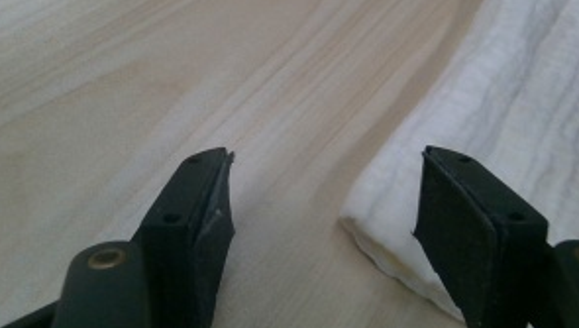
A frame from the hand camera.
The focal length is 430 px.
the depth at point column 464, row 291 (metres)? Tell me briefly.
In this image, the depth of point column 464, row 291 is roughly 0.08 m.
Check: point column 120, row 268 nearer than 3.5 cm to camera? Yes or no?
no
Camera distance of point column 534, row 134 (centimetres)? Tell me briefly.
From where the picture was taken, point column 534, row 134 is about 17 cm away.
